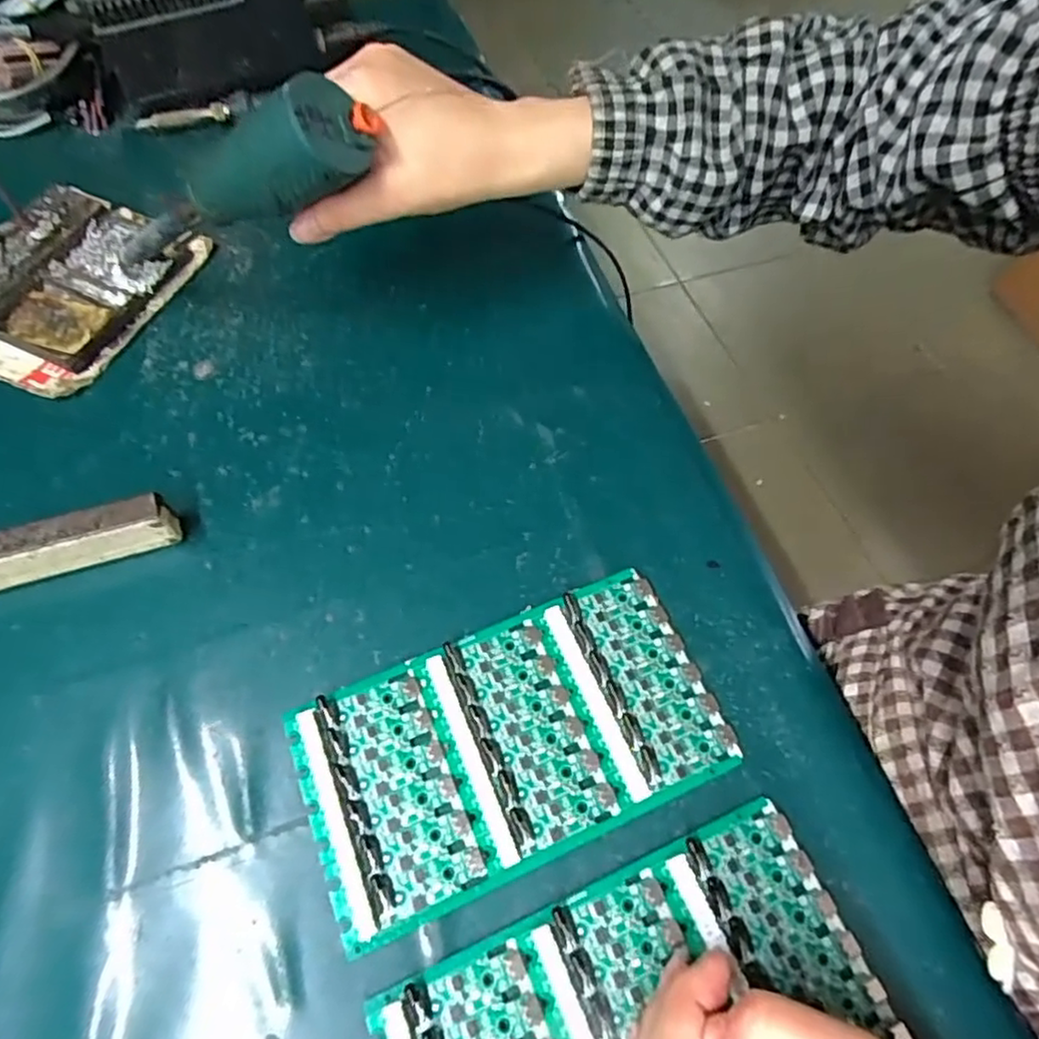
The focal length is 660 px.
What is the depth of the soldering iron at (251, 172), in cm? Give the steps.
Opposite edges: (119, 261), (381, 121)
True size parallel to the image plane ≈ 14.6 cm
Size in the image = √((381 - 119)² + (261 - 121)²) = 297 px
Depth = focal length × true size / size in the image = 660 × 14.6 / 297 = 32.4 cm
